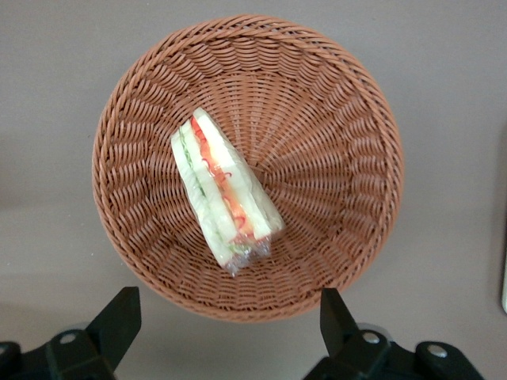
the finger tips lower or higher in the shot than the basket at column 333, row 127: lower
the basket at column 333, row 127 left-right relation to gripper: right
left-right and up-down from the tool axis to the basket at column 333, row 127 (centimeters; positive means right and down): (9, -9)
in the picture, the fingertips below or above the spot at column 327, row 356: above
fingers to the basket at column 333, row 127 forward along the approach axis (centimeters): 17
